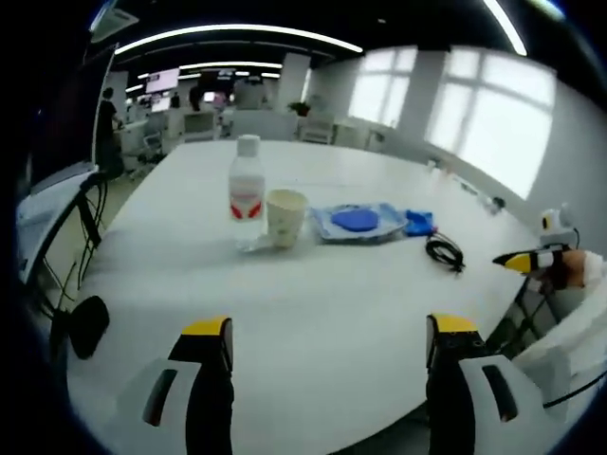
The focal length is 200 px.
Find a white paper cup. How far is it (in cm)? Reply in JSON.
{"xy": [285, 204], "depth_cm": 31.0}
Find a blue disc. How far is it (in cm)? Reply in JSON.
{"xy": [361, 220], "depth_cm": 43.1}
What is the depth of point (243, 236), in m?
0.294
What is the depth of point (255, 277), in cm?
27.5
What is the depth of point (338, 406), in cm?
15.2
